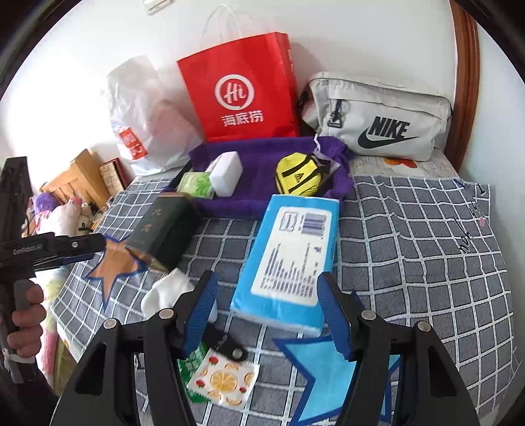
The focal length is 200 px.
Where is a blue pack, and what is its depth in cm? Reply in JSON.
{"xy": [294, 244], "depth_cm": 21.1}
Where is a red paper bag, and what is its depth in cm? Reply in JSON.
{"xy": [239, 83], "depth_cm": 34.2}
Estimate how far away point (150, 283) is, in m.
0.276
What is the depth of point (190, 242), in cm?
31.8
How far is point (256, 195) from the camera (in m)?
0.354
